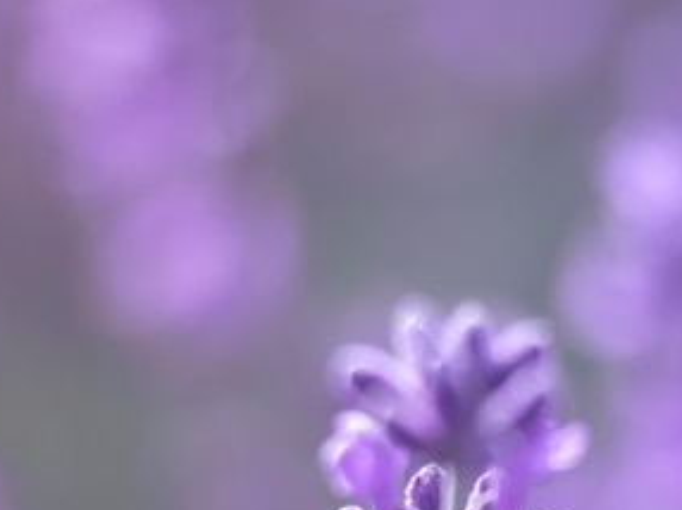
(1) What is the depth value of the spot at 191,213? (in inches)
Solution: 13.3 in
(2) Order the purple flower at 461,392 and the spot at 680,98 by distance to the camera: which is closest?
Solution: the purple flower at 461,392
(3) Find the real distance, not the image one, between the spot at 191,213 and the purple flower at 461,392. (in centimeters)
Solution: 15.1 cm
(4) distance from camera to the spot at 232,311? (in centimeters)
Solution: 33.8 cm
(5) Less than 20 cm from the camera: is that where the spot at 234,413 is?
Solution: no
